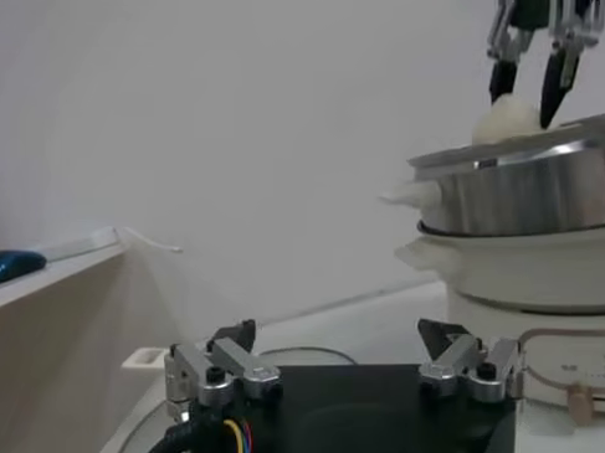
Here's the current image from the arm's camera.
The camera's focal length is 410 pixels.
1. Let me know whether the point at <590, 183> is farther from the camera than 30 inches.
no
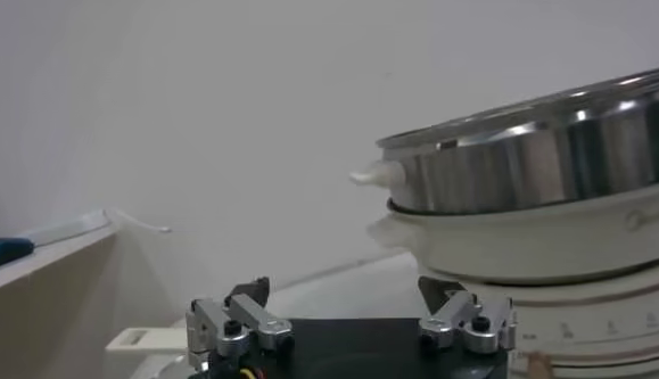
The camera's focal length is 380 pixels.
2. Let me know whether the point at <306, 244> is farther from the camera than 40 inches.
no
